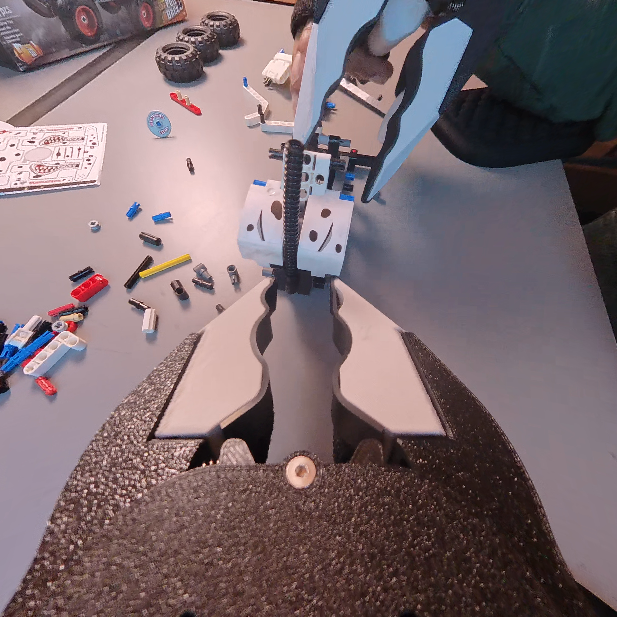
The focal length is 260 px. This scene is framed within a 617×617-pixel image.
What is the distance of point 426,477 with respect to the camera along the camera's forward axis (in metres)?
0.055

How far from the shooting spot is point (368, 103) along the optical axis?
324 millimetres

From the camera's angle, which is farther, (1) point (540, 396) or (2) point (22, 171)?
(2) point (22, 171)

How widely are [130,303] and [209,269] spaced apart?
0.060 meters

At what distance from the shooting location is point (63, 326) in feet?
0.574

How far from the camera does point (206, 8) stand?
0.456 m

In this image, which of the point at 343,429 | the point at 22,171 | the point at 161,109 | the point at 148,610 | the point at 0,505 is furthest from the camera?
the point at 161,109

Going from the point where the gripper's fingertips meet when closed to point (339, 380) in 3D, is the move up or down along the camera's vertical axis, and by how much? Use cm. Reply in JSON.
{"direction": "down", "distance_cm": 3.6}

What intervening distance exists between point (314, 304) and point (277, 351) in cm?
4.6

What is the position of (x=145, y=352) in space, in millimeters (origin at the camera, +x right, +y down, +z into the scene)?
(-111, 30, 177)

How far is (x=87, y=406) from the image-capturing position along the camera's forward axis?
0.160 metres

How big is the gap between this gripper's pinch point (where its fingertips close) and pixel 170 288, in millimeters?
117

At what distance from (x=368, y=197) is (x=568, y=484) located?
21.2 centimetres

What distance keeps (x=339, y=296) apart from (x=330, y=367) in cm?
7.2

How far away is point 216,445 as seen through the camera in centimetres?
6.3

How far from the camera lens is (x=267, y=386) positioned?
75 millimetres

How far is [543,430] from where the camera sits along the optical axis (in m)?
0.163

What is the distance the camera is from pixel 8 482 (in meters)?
0.141

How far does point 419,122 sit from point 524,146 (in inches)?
7.96

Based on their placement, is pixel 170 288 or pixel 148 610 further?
pixel 170 288

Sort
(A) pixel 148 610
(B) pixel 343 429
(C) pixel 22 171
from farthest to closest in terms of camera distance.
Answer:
1. (C) pixel 22 171
2. (B) pixel 343 429
3. (A) pixel 148 610

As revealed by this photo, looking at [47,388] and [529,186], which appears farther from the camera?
[529,186]

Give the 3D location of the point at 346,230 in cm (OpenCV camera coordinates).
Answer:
(2.0, -4.1, 13.5)

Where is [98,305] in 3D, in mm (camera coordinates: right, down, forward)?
(-155, -2, 191)

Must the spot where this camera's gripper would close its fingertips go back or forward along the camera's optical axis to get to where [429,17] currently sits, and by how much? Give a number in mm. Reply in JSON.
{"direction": "forward", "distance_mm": 22}

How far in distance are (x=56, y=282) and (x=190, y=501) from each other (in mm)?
235

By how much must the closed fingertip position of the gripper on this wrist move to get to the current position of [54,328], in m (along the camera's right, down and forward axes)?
(-0.171, 0.028, 0.021)
